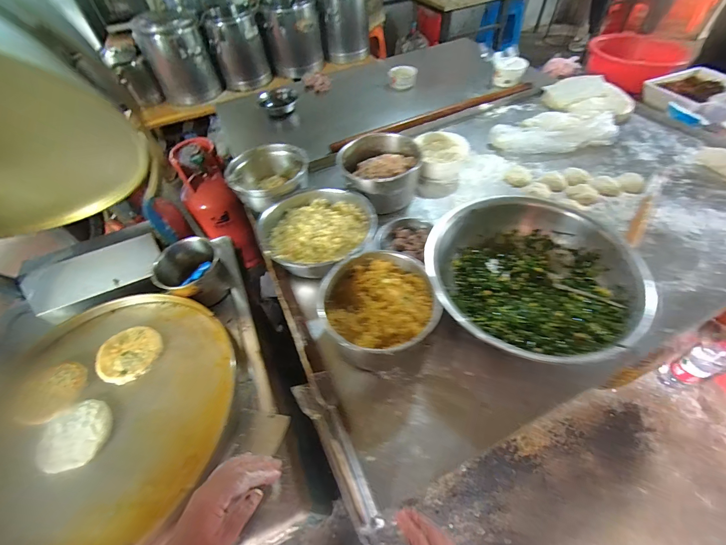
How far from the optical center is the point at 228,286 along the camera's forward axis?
836mm

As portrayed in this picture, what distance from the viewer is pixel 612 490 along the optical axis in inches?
41.40

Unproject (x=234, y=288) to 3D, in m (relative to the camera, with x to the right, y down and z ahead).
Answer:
(-0.336, 0.043, 0.848)

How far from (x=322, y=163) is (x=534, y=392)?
825mm

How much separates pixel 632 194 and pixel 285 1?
92.37 inches

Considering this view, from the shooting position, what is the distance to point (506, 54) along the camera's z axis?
1.182m

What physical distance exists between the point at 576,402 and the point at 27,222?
172.8 cm

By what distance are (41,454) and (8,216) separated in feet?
1.452

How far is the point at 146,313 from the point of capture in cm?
75.5

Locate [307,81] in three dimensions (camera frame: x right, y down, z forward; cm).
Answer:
(-22.5, -77.1, 130.8)

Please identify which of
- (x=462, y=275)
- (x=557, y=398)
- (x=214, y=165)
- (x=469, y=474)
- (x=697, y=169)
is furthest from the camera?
(x=214, y=165)

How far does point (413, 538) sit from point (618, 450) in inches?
44.65

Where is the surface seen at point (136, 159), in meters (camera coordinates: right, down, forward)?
(-0.652, -0.327, 0.933)

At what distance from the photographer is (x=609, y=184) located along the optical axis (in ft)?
2.845

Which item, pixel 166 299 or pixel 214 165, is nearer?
pixel 166 299

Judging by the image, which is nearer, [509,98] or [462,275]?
[462,275]

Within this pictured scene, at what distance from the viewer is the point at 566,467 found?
111.7 cm

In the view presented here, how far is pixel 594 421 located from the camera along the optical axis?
3.955ft

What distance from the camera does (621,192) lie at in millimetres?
855

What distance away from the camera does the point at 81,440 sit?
59.0 cm

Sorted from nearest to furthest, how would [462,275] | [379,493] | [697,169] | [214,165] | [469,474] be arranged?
[379,493], [462,275], [697,169], [469,474], [214,165]

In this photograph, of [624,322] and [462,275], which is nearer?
[624,322]

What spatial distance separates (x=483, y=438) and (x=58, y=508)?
77.5cm
